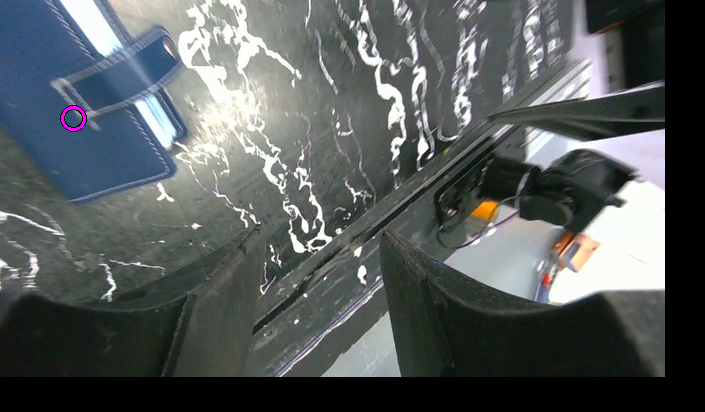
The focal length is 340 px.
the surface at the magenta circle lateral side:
Left.
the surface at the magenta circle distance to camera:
17.1 cm.
